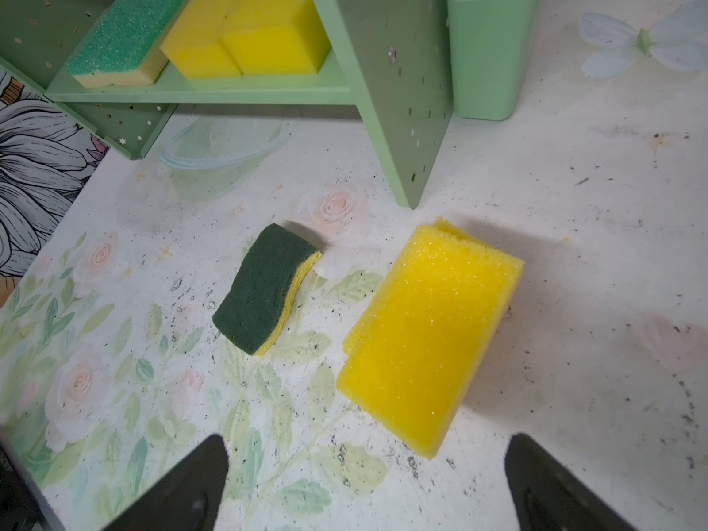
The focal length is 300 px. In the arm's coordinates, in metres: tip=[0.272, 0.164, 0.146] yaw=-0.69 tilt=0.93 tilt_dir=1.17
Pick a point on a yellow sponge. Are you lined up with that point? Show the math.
Yellow sponge: at (273, 32)
Spot straight below the gripper: (413, 437)
Offset right in the picture ≈ -0.052 m
Offset up in the picture ≈ 0.210 m
Picture right, in the arm's axes = (cos(yaw), sin(yaw)) = (cos(-0.69), sin(-0.69)) = (0.771, -0.637)
Picture up, in the arm's axes = (-sin(yaw), cos(yaw)) = (0.637, 0.771)
Move = offset right × picture right + offset up × picture up = -0.052 × (0.771, -0.637) + 0.210 × (0.637, 0.771) = (0.094, 0.195) m
New position = tip + move = (0.272, 0.164) + (0.094, 0.195) = (0.366, 0.359) m
Length of the move = √(0.094² + 0.195²) = 0.216 m
Lined up (within 0.02 m)? 0.216 ≥ 0.02, so no
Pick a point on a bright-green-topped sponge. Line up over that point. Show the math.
Bright-green-topped sponge: at (119, 56)
Spot straight below the gripper: (413, 437)
Offset right in the picture ≈ -0.237 m
Offset up in the picture ≈ 0.301 m
Picture right, in the arm's axes = (cos(yaw), sin(yaw)) = (cos(-0.69), sin(-0.69)) = (0.771, -0.637)
Picture up, in the arm's axes = (-sin(yaw), cos(yaw)) = (0.637, 0.771)
Move = offset right × picture right + offset up × picture up = -0.237 × (0.771, -0.637) + 0.301 × (0.637, 0.771) = (0.009, 0.383) m
New position = tip + move = (0.272, 0.164) + (0.009, 0.383) = (0.281, 0.547) m
Length of the move = √(0.009² + 0.383²) = 0.383 m
Lined up before moving (within 0.02 m)? 0.383 ≥ 0.02, so no
